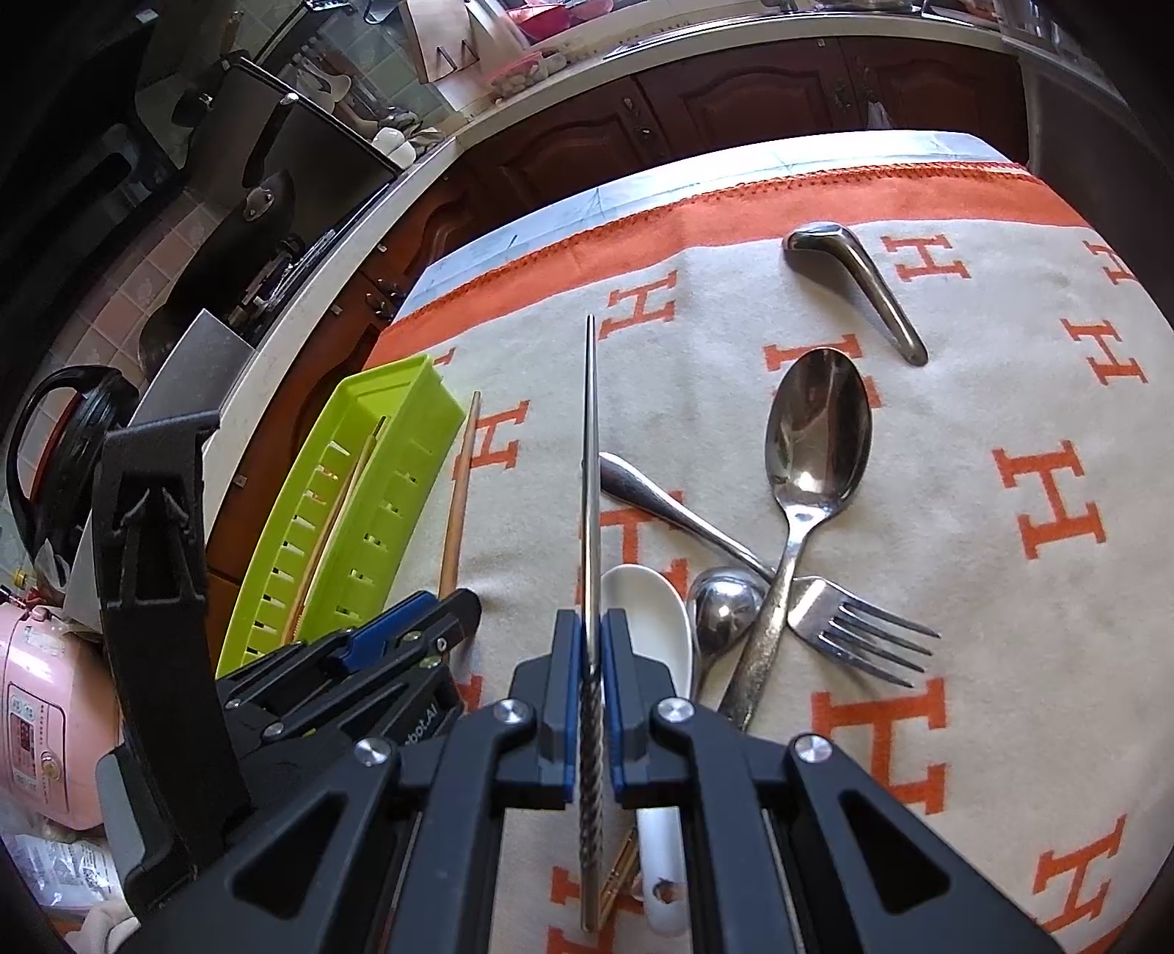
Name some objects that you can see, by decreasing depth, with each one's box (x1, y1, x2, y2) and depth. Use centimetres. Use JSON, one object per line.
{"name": "wooden chopstick", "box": [438, 391, 481, 600], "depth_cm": 21.7}
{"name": "green plastic basket", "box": [216, 354, 464, 677], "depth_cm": 21.5}
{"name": "metal spoon", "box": [786, 222, 928, 366], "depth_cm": 16.6}
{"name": "white spoon", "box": [600, 564, 694, 936], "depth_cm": 14.7}
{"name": "metal spoon", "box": [686, 567, 768, 696], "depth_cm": 14.5}
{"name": "metal spoon", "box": [718, 348, 872, 731], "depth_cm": 13.8}
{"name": "silver fork", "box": [599, 453, 940, 688], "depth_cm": 12.3}

